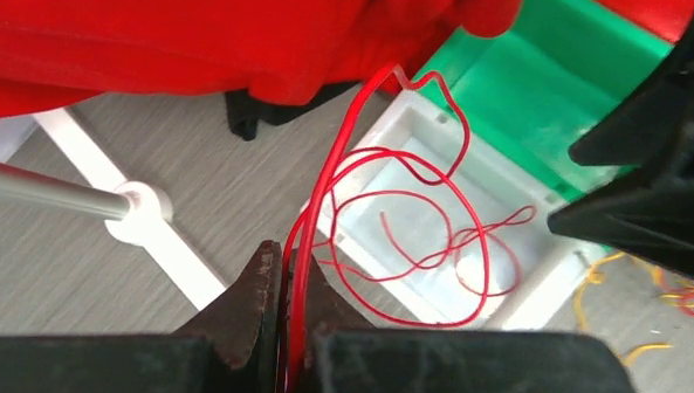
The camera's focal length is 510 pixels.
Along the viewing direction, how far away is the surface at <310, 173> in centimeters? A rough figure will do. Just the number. 45
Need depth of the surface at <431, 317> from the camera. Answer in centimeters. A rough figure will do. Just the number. 42
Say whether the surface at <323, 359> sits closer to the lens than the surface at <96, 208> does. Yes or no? Yes
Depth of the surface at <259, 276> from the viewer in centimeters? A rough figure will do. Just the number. 11
